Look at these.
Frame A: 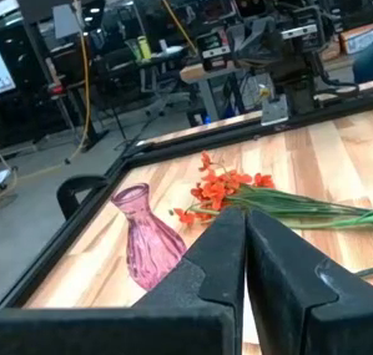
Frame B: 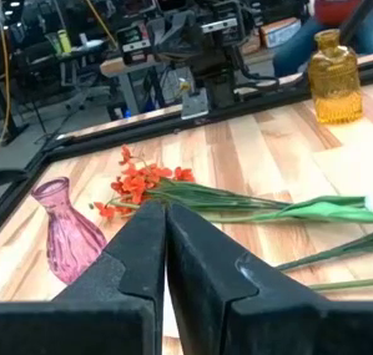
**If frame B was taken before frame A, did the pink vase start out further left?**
yes

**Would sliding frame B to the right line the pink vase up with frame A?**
yes

